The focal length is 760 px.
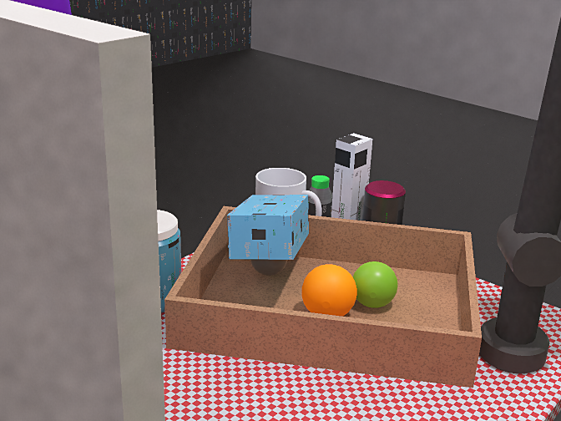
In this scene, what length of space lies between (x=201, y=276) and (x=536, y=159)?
49.8 cm

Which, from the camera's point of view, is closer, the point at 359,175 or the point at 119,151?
the point at 119,151

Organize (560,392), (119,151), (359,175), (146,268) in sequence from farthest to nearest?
(359,175)
(560,392)
(146,268)
(119,151)

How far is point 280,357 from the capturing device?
0.978 m

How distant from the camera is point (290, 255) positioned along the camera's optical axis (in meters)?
1.032

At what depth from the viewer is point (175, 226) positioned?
1.052m

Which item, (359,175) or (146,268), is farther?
(359,175)

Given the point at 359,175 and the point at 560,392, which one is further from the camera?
the point at 359,175

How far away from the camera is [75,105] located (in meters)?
0.242

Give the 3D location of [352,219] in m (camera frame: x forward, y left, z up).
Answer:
(1.249, -0.119, -0.015)

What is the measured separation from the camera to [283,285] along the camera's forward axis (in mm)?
1158

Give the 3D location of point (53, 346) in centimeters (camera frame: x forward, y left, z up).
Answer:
(30.1, 8.9, -5.3)

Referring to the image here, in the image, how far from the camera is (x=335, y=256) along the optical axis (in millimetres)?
1231

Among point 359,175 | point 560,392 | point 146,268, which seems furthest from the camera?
point 359,175

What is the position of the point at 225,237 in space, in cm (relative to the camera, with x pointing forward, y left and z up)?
(123.5, 8.9, -4.4)

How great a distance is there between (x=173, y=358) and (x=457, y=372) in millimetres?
364

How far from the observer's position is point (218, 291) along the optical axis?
113.7 centimetres

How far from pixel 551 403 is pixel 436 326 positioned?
0.199 m

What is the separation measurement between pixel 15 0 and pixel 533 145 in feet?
1.912

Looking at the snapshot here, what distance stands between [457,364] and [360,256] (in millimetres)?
324

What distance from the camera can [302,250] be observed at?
123.7cm

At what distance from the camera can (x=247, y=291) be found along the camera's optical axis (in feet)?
3.730

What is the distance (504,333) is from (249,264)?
424 millimetres
